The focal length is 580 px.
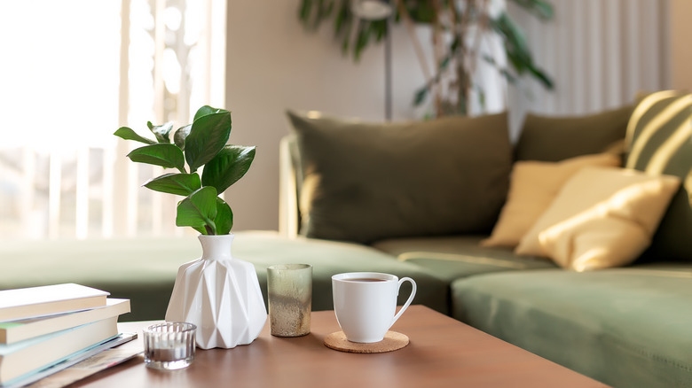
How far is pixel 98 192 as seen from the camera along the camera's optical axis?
2.90 metres

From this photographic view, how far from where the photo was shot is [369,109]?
3.17 metres

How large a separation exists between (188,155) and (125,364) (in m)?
0.26

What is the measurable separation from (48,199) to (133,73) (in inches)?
29.3

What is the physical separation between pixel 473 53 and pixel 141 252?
203 centimetres

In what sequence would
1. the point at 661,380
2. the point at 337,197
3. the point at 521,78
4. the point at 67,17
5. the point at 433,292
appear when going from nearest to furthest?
the point at 661,380, the point at 433,292, the point at 337,197, the point at 67,17, the point at 521,78

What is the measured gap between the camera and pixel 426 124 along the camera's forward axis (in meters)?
2.13

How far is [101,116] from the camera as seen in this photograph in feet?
9.25

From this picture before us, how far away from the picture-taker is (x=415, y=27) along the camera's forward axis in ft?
10.7

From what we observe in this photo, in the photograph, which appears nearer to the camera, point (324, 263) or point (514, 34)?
point (324, 263)

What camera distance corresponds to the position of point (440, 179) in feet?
6.62

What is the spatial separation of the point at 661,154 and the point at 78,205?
2.56 meters

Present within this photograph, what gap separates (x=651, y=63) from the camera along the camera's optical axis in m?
2.51

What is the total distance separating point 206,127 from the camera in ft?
2.39

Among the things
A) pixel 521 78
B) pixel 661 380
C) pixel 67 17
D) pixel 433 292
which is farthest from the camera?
pixel 521 78

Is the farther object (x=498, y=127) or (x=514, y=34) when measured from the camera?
(x=514, y=34)

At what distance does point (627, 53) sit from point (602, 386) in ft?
7.92

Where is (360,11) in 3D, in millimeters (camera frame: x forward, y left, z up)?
(2672, -68, 845)

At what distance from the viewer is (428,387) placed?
59cm

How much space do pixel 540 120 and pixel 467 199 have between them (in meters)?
0.43

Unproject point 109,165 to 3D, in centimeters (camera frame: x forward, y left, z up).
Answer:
(289, 119, 14)

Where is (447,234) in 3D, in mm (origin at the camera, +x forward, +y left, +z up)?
(2049, -361, -144)

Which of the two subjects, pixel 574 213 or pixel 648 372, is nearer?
pixel 648 372
